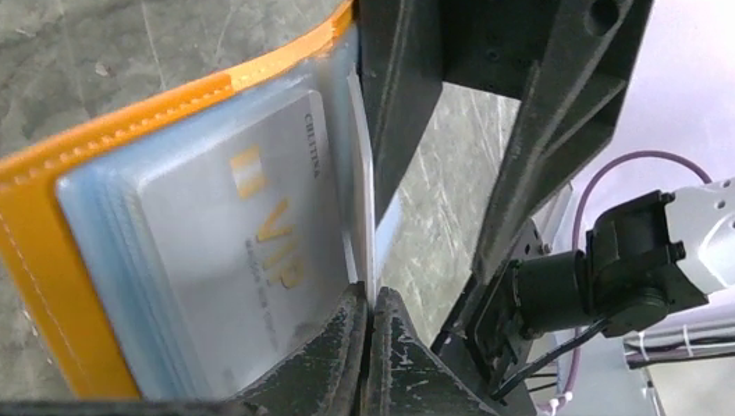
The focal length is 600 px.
How far is the spot at pixel (96, 162) from me, looking through this camera?
(A) 11.8 centimeters (B) 20.6 centimeters (C) 6.8 centimeters (D) 3.9 centimeters

A

camera to the spot at pixel (444, 370) distance pls
(A) 9.3 centimeters (B) 13.2 centimeters (C) 6.5 centimeters

A

Which one is closer to the lens, the spot at pixel (241, 291) or the spot at pixel (304, 316), in this image?
(A) the spot at pixel (241, 291) (B) the spot at pixel (304, 316)

A

how far the spot at pixel (369, 49) from the spot at pixel (304, 316)
(A) 22.9 centimeters (B) 8.0 centimeters (C) 13.6 centimeters

B

How far into the scene is the spot at pixel (277, 387), counting from the camera?
(A) 16.5 centimeters (B) 8.5 centimeters

B

Estimate the camera's range to the spot at pixel (369, 49).
(A) 9.6 centimeters (B) 17.9 centimeters (C) 5.2 centimeters

B

